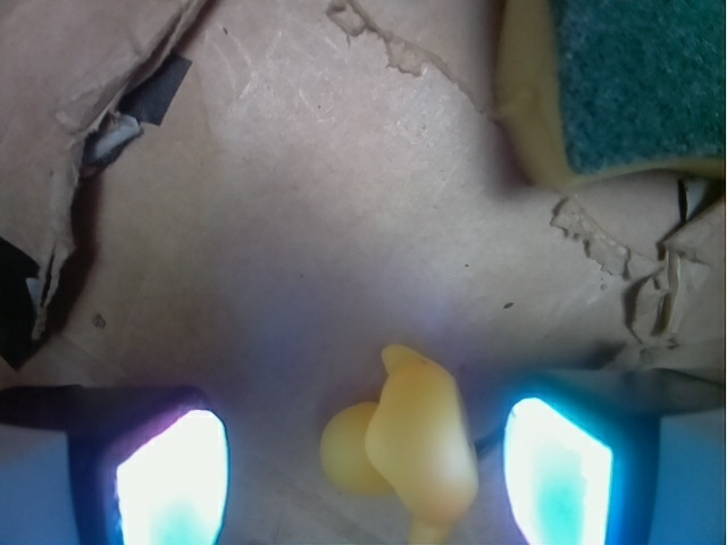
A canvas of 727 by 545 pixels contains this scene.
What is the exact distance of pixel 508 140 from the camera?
73mm

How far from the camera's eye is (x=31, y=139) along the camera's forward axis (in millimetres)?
67

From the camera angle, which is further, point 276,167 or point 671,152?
point 276,167

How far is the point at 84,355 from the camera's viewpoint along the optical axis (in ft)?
0.26

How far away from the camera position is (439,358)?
0.267 feet

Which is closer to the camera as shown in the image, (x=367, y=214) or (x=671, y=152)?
(x=671, y=152)

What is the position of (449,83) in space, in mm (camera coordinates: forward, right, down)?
(71, 20, -38)

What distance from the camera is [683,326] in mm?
78

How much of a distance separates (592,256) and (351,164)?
5.5 centimetres

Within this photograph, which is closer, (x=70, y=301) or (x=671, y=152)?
(x=671, y=152)

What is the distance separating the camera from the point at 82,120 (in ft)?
0.21

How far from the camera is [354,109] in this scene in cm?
7.1

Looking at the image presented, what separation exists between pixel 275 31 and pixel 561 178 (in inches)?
2.24

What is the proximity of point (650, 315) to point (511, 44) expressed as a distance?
0.210ft

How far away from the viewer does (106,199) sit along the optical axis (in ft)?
0.24

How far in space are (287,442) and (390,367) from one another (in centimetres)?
3.1

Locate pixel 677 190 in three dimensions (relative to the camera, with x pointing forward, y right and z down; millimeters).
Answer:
(74, 71, -19)

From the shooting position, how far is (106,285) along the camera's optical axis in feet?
0.25

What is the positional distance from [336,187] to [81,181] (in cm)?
5.1

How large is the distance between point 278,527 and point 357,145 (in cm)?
8.9

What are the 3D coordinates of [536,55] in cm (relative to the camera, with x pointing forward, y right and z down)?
(5.2, 2.8, -3.3)
